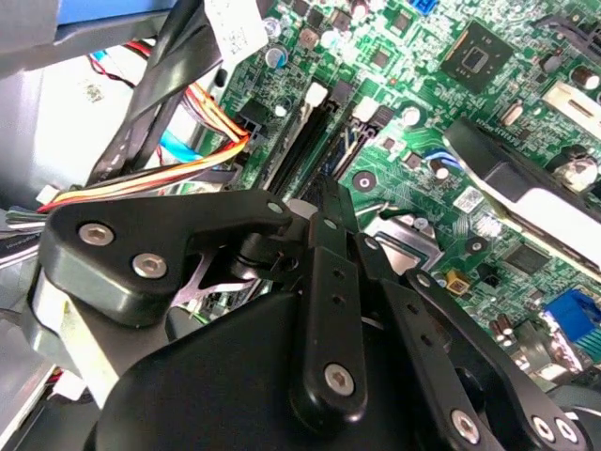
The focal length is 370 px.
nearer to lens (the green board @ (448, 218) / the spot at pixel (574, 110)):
The spot at pixel (574, 110).
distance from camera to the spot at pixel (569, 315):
0.211 metres.
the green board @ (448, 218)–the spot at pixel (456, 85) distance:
0.069 metres.
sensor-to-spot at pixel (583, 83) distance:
0.147 metres.
